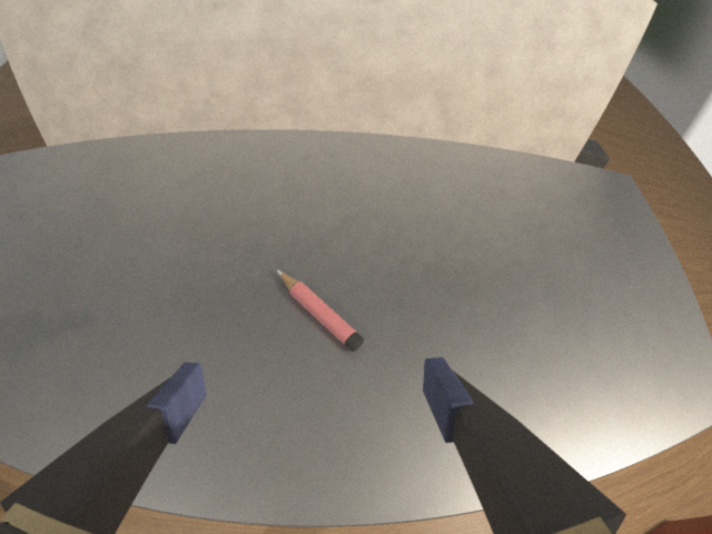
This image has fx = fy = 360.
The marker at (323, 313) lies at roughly 0.358 m from the camera.
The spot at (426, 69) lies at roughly 0.649 m from the camera.
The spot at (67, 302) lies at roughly 0.338 m from the camera.
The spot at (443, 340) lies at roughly 0.374 m from the camera.
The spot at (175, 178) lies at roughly 0.464 m from the camera.
